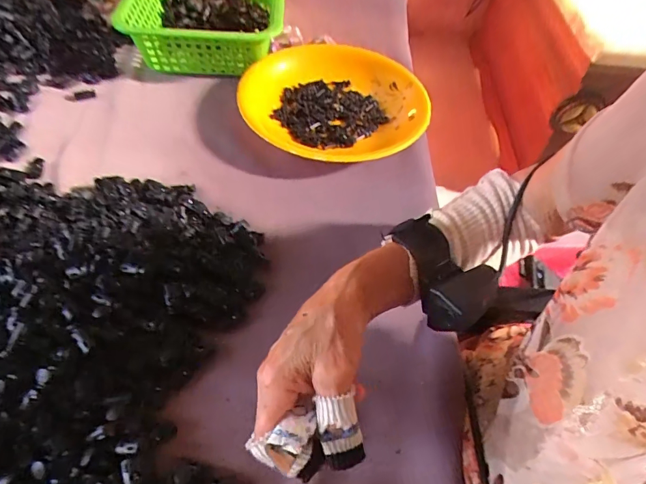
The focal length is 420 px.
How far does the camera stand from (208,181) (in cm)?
49.9

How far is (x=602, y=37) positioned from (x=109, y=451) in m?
1.067

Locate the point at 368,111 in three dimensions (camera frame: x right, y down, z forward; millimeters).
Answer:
(64, -182, 591)

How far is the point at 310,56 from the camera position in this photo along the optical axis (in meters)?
0.613

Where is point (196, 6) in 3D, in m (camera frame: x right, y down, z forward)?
(-0.201, -0.376, 0.675)

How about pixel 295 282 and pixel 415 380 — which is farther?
pixel 295 282

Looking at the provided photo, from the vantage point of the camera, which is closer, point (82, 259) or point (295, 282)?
point (82, 259)

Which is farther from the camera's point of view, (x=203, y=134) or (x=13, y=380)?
(x=203, y=134)

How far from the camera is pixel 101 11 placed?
682mm

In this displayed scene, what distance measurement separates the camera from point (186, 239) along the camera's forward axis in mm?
406

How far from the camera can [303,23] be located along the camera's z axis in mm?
692

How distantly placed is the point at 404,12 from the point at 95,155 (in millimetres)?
685

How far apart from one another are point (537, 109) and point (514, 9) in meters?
0.355

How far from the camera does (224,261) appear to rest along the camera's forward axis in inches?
15.92

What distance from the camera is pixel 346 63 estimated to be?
2.026 feet

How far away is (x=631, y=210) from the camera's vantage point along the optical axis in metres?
0.232

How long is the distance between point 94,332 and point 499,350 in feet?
1.144

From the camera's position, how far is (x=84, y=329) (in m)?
0.331

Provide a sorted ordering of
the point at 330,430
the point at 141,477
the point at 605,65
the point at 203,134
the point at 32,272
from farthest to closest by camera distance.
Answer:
the point at 605,65 → the point at 203,134 → the point at 32,272 → the point at 141,477 → the point at 330,430

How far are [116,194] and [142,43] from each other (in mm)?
248

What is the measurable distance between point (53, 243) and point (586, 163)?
16.98 inches

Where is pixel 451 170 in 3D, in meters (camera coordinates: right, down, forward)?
(0.615, -0.344, 2.024)

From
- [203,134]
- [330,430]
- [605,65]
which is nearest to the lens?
[330,430]
